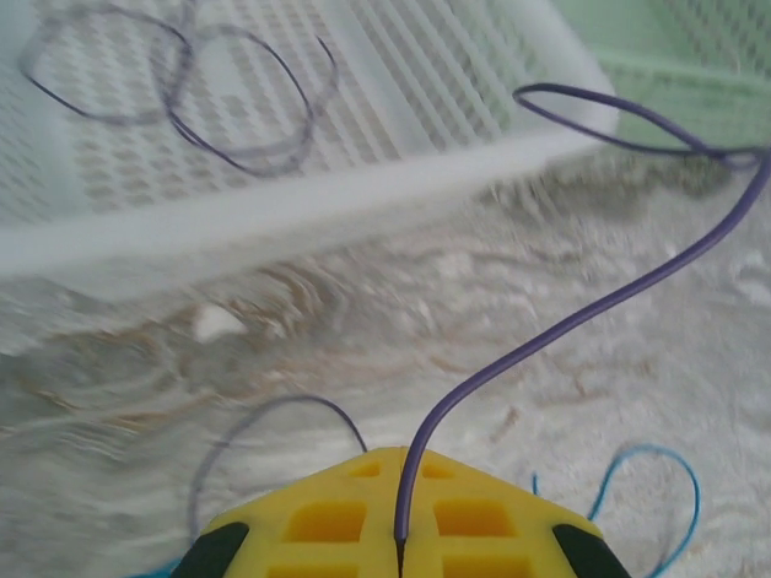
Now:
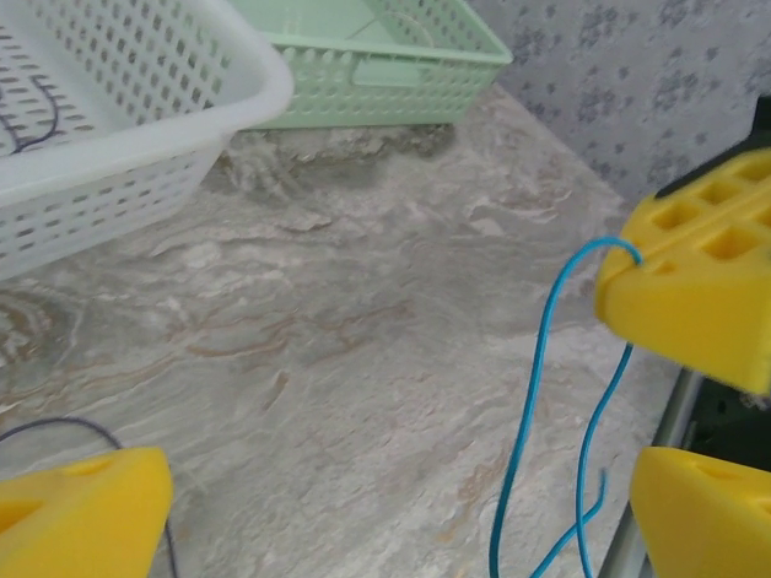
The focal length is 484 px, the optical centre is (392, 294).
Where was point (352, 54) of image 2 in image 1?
[654, 76]
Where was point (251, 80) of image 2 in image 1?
[568, 101]
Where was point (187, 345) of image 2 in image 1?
[430, 354]
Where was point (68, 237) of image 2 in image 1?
[356, 229]
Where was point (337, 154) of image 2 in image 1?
[597, 178]
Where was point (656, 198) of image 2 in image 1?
moved
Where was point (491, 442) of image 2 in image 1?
[728, 556]
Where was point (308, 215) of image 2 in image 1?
[561, 242]
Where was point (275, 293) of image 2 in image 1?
[518, 320]
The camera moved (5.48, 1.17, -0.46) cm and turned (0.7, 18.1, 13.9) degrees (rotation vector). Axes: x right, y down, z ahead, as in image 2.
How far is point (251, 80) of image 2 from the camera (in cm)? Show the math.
Same point in image 1: (568, 101)
Lens distortion: small
Corrected for the turn = (568, 101) rotated by (-0.7, -18.1, -13.9) degrees = (362, 100)
Parallax in x = 362 - 251 = 111 px
Pixels from centre = 362 - 392 = -30 px
Depth = (focal length · move right - pixels from centre · move ahead) / parallax = (484 · 5.48 - (-30) · (-0.46)) / 111 = (2652.32 - 13.8) / 111 = 2638.52 / 111 = 23.8 cm
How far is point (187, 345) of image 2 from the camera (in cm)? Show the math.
Same point in image 1: (430, 354)
Lens distortion: small
Corrected for the turn = (430, 354) rotated by (-0.7, -18.1, -13.9) degrees = (291, 369)
Parallax in x = 291 - 187 = 104 px
Pixels from centre = 291 - 392 = -101 px
Depth = (focal length · move right - pixels from centre · move ahead) / parallax = (484 · 5.48 - (-101) · (-0.46)) / 104 = (2652.32 - 46.46) / 104 = 2605.86 / 104 = 25.1 cm
